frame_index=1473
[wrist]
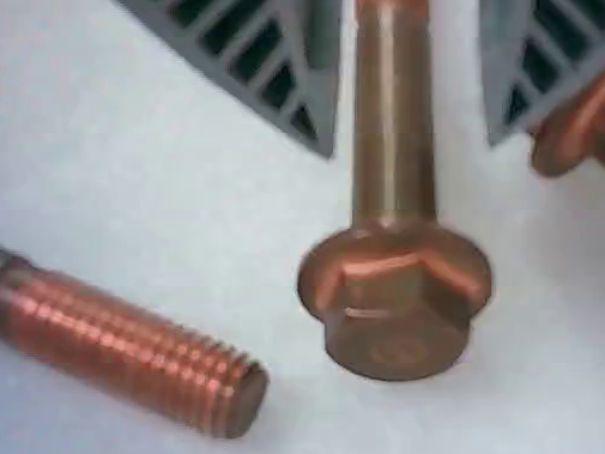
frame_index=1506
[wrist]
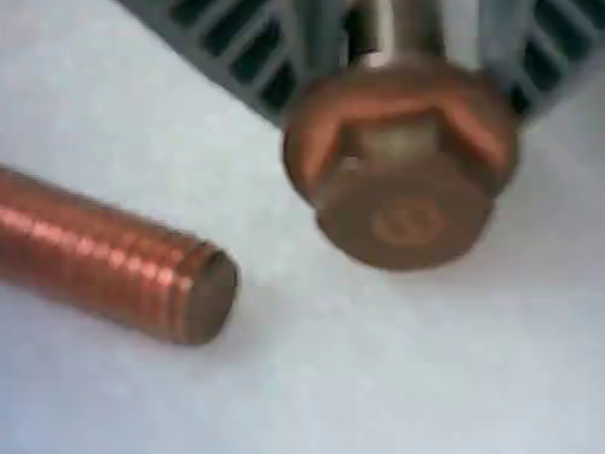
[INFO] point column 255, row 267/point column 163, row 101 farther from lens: Point column 255, row 267.
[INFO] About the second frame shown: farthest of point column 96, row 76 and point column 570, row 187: Point column 570, row 187.
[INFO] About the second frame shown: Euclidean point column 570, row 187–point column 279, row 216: 0.070 metres.
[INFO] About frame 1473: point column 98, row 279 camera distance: 0.152 metres.
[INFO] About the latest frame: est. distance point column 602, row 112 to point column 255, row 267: 0.084 metres.
